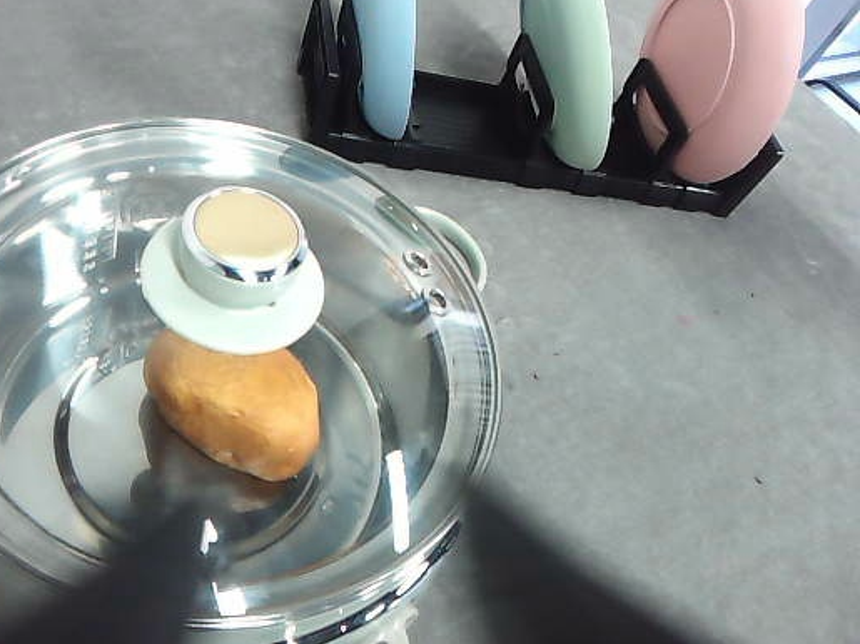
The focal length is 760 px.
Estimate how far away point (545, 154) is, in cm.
65.0
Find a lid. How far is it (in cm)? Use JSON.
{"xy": [27, 319], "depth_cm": 35.3}
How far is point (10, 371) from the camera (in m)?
0.352
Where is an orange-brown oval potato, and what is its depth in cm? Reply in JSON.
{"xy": [246, 409], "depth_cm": 33.7}
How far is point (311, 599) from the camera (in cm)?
26.2
